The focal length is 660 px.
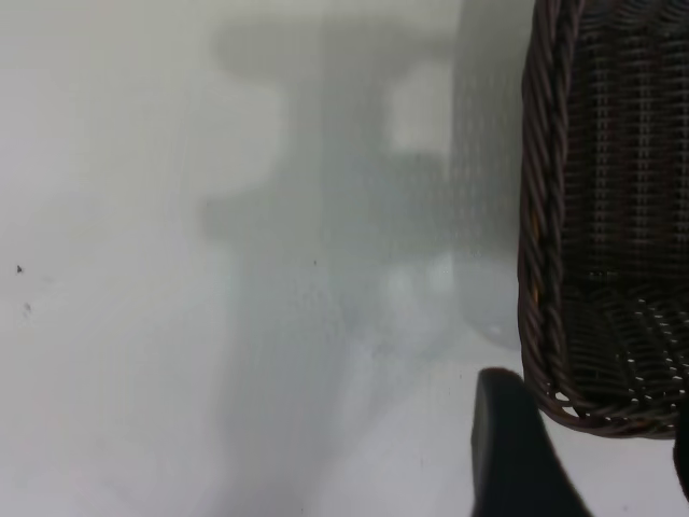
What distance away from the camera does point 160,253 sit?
1.144ft

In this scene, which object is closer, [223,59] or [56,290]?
[223,59]

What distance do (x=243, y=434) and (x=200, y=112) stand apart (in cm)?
17.8

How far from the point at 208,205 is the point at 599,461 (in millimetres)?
267

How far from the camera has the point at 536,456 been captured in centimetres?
9.4

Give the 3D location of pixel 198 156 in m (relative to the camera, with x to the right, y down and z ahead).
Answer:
(-0.078, -0.056, 0.338)

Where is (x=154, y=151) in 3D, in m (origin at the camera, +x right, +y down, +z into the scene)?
(-0.100, -0.059, 0.337)

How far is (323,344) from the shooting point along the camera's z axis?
14.34 inches

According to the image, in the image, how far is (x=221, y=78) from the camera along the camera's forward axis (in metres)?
0.330

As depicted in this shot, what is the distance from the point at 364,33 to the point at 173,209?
13.2cm

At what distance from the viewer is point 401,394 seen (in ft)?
1.224

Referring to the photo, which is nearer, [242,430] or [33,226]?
[33,226]

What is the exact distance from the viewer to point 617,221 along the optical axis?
13.49 inches

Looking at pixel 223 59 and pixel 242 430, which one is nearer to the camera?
pixel 223 59

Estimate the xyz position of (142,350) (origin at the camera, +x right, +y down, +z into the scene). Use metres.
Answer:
(-0.114, 0.046, 0.361)

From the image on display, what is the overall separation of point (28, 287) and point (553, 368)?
26.6 cm

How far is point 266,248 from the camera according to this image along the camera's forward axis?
0.351m

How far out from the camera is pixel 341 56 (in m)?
0.330

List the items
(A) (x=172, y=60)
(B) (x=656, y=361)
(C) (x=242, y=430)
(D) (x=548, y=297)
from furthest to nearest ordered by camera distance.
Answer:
(C) (x=242, y=430) → (A) (x=172, y=60) → (B) (x=656, y=361) → (D) (x=548, y=297)

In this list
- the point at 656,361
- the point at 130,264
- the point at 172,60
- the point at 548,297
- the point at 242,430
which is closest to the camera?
the point at 548,297

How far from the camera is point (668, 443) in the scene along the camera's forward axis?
388 millimetres

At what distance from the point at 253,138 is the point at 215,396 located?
0.144 meters

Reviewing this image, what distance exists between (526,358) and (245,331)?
0.158 metres
